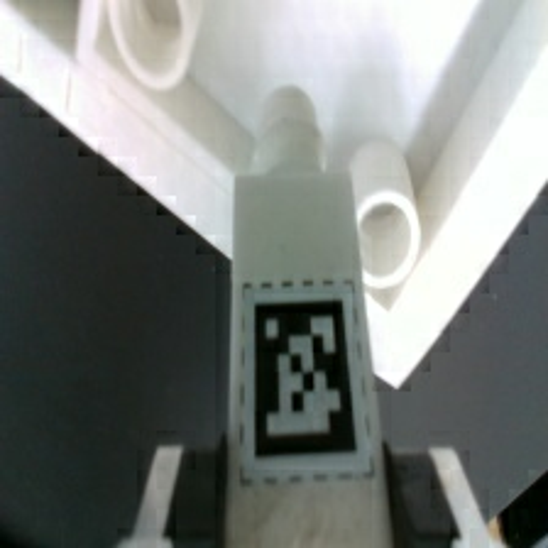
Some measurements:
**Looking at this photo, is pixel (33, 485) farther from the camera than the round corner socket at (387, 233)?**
Yes.

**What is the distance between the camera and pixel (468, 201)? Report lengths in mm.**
About 170 millimetres.

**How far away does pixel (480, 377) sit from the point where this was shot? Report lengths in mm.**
About 249 millimetres.

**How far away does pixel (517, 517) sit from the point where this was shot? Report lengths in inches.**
About 32.1 inches.

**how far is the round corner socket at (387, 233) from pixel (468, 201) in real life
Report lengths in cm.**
About 4.0 centimetres.

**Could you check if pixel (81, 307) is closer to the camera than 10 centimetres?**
No.

